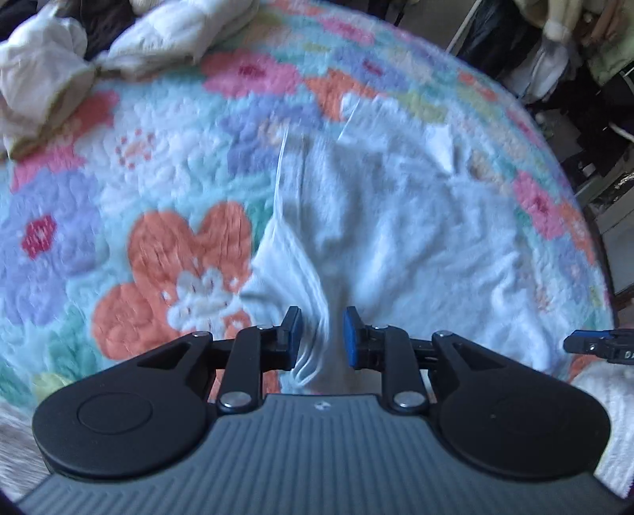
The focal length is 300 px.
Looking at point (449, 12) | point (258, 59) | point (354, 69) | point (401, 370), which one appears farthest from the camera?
point (449, 12)

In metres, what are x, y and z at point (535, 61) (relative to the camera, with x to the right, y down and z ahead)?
(1.006, -0.863, 0.904)

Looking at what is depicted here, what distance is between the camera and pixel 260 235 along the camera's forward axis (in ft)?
0.842

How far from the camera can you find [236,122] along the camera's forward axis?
31.6 centimetres

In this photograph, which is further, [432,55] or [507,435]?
[432,55]

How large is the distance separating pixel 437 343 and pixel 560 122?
191.5 centimetres

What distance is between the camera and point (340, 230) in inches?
10.59

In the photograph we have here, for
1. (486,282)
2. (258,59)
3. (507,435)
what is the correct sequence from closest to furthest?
(507,435) < (486,282) < (258,59)

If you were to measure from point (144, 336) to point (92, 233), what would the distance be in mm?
106

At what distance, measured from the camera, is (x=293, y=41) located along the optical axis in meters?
0.474

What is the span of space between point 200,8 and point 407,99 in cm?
39.4

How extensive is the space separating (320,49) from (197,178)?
0.396m

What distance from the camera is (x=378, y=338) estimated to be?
10.1 cm

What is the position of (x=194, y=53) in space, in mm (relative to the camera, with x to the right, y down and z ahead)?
(-175, -267, 321)

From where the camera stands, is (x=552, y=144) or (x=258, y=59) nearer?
(x=258, y=59)

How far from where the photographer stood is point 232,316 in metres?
0.221

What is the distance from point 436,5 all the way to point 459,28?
0.169 m

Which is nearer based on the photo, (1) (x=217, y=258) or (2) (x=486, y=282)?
(1) (x=217, y=258)

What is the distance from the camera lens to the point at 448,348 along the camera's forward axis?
0.082 metres

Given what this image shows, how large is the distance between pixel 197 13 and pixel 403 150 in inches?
14.91

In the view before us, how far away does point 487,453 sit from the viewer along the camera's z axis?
0.039 meters

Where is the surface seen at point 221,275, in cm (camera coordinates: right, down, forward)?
(-8.1, 2.4, 23.2)

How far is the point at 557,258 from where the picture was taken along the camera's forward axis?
0.420m
